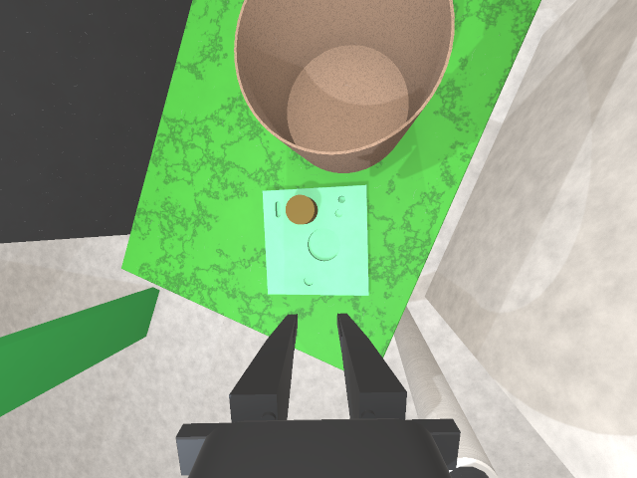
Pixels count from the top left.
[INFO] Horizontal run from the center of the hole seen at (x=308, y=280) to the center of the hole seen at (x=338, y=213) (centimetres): 11.8
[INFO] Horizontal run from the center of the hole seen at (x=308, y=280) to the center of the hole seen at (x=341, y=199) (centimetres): 13.9
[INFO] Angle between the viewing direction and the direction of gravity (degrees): 11
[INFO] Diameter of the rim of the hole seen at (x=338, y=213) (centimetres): 1.2
